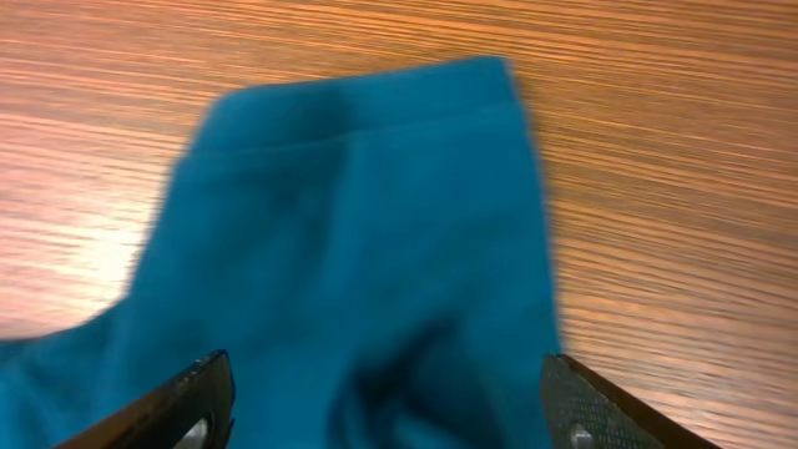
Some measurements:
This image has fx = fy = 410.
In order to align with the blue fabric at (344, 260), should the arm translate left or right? left
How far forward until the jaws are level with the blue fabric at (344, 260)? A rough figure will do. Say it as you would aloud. five centimetres
